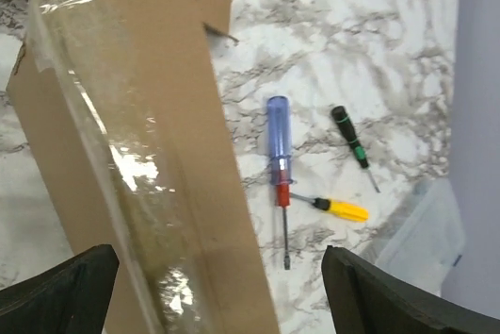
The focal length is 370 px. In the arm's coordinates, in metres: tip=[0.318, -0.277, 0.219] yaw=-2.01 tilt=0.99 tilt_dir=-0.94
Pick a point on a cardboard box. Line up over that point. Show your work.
Cardboard box: at (167, 62)
Where the gripper would land: (198, 249)
Error right in the picture: about -0.015 m
Error up in the picture: about 0.078 m
Picture right, in the arm's axes = (cos(yaw), sin(yaw)) = (cos(-2.01), sin(-2.01)) = (-0.425, -0.905)
Picture up, in the arm's axes = (-sin(yaw), cos(yaw)) = (0.905, -0.425)
Move = error right * picture right + error up * picture up = -0.015 * (-0.425, -0.905) + 0.078 * (0.905, -0.425) = (0.077, -0.020) m
Target = tip + move = (0.318, -0.277) + (0.077, -0.020) = (0.395, -0.297) m
Distance to move = sqrt(0.077^2 + (-0.020)^2) = 0.080 m
Lined up to begin with (within 0.02 m)? 0.080 >= 0.02, so no
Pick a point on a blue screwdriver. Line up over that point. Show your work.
Blue screwdriver: at (277, 105)
Where the gripper would land: (198, 249)
Error right in the picture: about 0.194 m
Error up in the picture: about 0.119 m
Picture right, in the arm's axes = (cos(yaw), sin(yaw)) = (cos(-2.01), sin(-2.01)) = (-0.425, -0.905)
Picture up, in the arm's axes = (-sin(yaw), cos(yaw)) = (0.905, -0.425)
Move = error right * picture right + error up * picture up = 0.194 * (-0.425, -0.905) + 0.119 * (0.905, -0.425) = (0.025, -0.226) m
Target = tip + move = (0.318, -0.277) + (0.025, -0.226) = (0.343, -0.503) m
Distance to move = sqrt(0.025^2 + (-0.226)^2) = 0.227 m
Lined up to begin with (within 0.02 m)? 0.227 >= 0.02, so no
